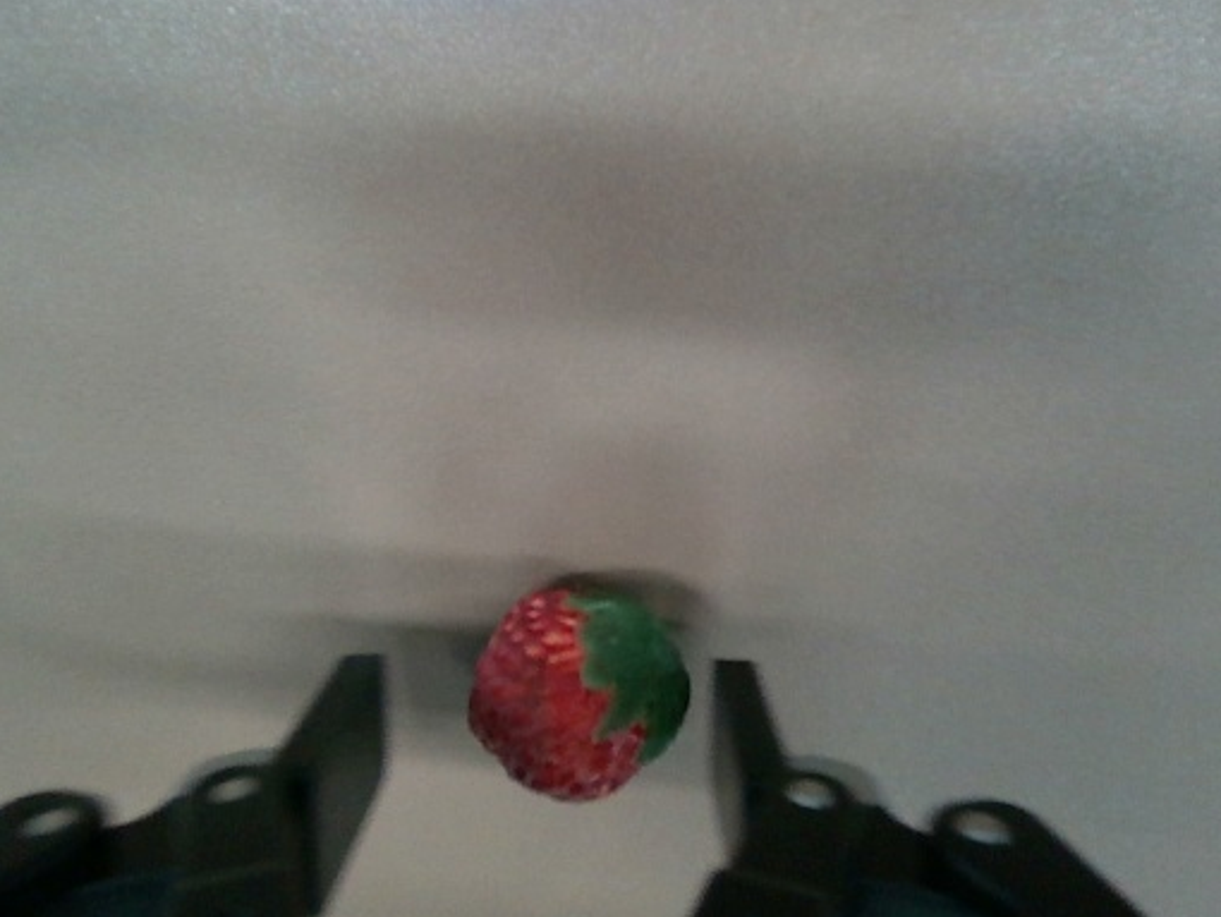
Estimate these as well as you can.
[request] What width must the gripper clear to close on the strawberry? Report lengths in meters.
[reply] 0.032 metres
